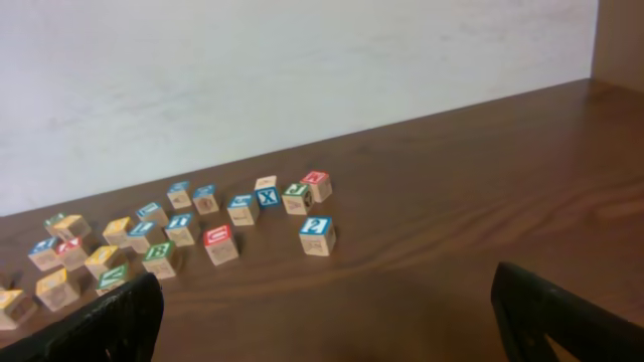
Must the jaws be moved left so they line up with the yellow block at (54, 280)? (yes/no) Yes
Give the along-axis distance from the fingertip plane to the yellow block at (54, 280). 215 millimeters
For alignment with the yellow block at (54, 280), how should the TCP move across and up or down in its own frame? 304 millimeters to the left and 188 millimeters down
